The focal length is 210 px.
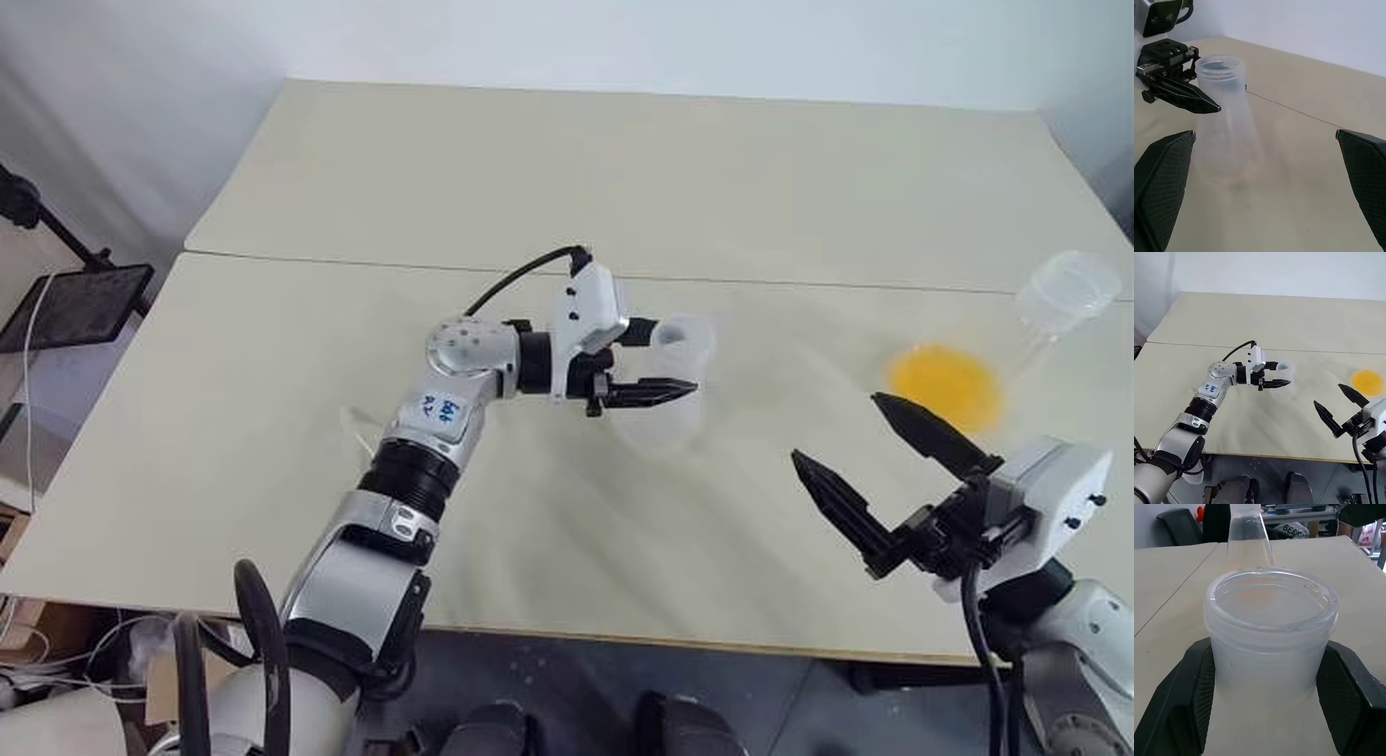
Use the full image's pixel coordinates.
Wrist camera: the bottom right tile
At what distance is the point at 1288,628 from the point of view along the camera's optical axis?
2.52 inches

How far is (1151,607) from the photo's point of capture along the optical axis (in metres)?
0.35

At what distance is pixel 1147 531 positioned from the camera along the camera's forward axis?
81.1 cm

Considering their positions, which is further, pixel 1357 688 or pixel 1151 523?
pixel 1151 523

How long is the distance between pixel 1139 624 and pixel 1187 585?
0.448 ft

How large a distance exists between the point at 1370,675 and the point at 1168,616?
1.026ft

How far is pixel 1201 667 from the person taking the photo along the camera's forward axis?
6.6cm

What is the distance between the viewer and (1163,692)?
6.0 cm

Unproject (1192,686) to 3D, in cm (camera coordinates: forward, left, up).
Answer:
(6.0, 2.0, -1.7)

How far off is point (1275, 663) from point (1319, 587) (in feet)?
0.14

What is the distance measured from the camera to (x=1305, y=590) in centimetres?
9.3

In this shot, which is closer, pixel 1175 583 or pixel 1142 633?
pixel 1142 633

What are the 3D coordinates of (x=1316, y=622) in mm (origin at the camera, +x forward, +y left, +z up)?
(68, -18, 2)

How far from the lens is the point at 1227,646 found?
72 millimetres

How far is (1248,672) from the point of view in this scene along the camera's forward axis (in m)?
0.08

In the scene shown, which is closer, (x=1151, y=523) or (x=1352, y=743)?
(x=1352, y=743)

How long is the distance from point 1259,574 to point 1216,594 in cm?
2.7

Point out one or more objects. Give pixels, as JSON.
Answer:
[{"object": "funnel", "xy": [1265, 600]}]
